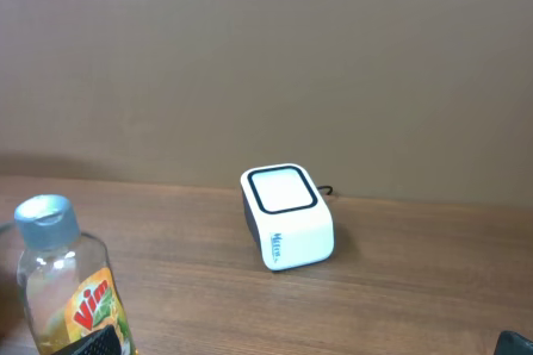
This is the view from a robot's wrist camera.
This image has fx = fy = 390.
Q1. From the camera's spot, on which side of the white box-shaped scanner at (287, 213) should I tell someone to look for the bottle at (67, 287), right or left?
A1. Left

Q2. If this photo were rotated a quarter turn clockwise, which part would the bottle at (67, 287) end up in, top or bottom?
A2. Top

Q3. Suppose a sound pulse were emitted from the camera. Which would it hit sooner, the bottle at (67, 287) or the white box-shaped scanner at (287, 213)?
A3. The bottle

